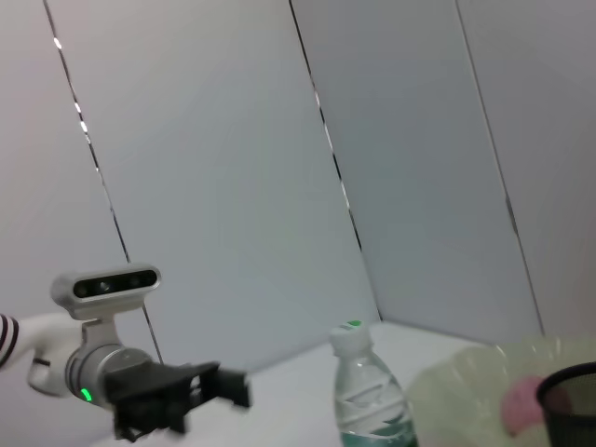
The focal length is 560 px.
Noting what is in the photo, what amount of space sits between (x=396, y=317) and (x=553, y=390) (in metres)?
0.58

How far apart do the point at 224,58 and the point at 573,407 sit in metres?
0.76

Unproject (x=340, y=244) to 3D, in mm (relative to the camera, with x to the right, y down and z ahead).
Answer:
(67, 37, 1046)

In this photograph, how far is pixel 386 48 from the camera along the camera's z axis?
809mm

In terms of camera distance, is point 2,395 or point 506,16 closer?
point 506,16

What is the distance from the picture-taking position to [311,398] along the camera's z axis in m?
0.81

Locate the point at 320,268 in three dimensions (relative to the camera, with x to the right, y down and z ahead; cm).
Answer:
(3.0, 8.1, 103.3)

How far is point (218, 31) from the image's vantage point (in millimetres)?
965

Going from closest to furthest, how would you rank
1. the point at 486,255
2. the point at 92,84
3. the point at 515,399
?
the point at 515,399 → the point at 486,255 → the point at 92,84

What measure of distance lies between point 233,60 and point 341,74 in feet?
0.63

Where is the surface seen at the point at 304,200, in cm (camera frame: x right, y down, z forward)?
(0.1, -4.4, 102.1)

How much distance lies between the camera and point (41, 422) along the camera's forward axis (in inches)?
33.50

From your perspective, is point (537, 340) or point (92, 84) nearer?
point (537, 340)

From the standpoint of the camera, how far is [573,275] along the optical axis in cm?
62.5

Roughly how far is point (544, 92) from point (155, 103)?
1.959 feet

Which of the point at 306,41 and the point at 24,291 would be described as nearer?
the point at 24,291

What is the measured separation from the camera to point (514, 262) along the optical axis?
70.1cm

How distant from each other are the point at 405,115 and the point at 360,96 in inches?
4.62

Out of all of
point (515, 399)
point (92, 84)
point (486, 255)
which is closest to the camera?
point (515, 399)

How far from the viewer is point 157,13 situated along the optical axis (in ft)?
3.04

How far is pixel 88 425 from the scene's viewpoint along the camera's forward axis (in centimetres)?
87.7

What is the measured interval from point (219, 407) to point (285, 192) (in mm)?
378

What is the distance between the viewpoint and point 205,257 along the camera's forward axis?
954 millimetres
